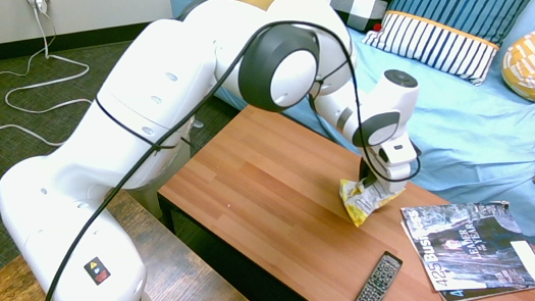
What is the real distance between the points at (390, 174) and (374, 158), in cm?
7.3
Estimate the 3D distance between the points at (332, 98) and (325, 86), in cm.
22.2
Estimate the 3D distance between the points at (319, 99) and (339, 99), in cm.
4.3
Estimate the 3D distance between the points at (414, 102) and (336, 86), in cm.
28.0
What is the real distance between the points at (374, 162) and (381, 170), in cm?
3.0
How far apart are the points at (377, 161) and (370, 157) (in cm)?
3.0
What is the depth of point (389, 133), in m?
0.767
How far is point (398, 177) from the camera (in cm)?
83.6
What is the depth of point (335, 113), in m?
0.787
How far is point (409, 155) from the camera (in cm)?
82.0
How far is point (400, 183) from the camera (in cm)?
84.8
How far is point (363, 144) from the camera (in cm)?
76.4
